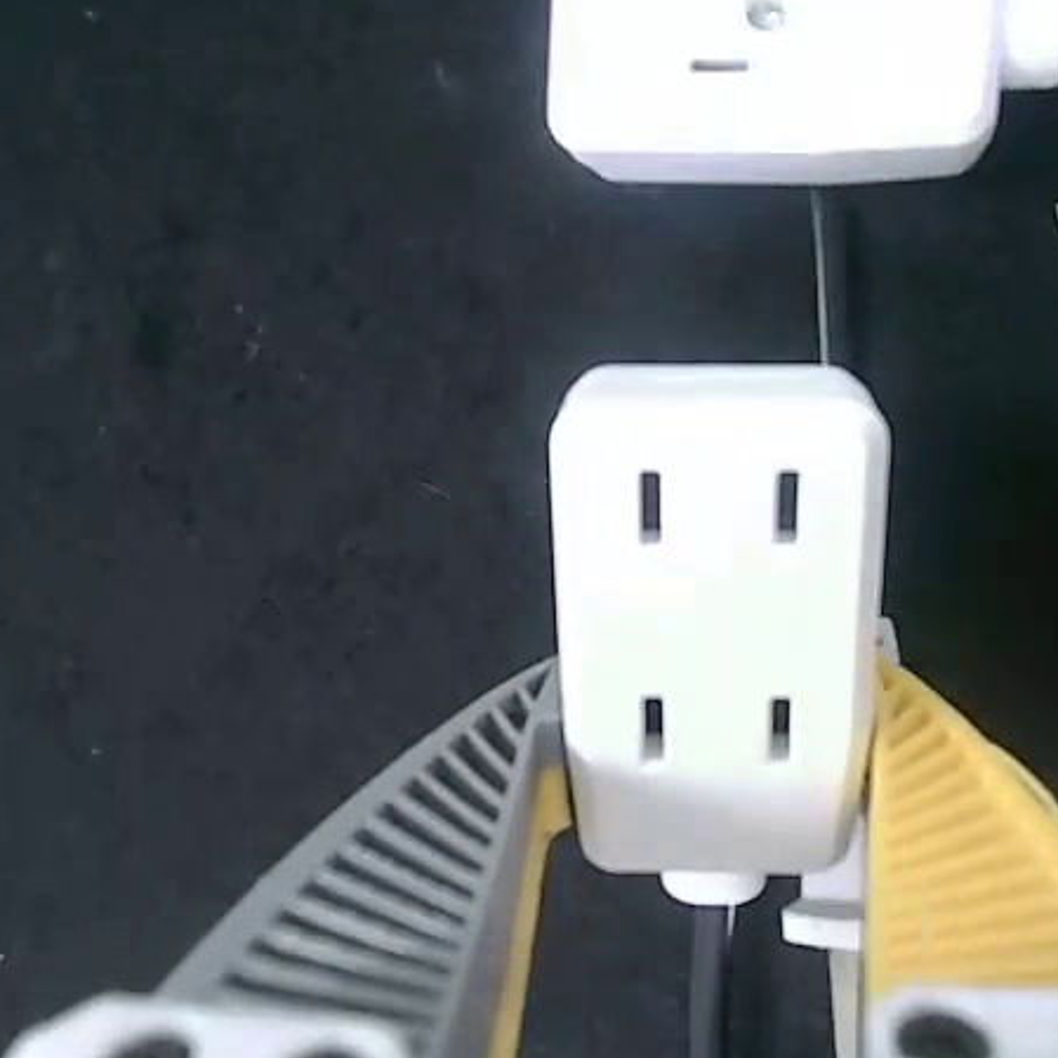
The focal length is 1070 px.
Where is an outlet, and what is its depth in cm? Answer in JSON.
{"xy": [719, 493], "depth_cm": 9.9}
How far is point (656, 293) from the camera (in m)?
0.145
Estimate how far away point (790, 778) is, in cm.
10.9
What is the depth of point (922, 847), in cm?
9.6
